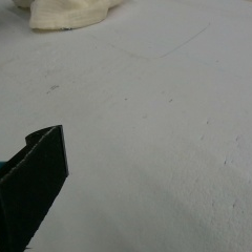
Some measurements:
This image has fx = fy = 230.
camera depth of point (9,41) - 341mm
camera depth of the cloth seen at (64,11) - 343mm
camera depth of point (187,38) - 299mm
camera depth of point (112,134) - 199mm
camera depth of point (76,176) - 175mm
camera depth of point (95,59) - 284mm
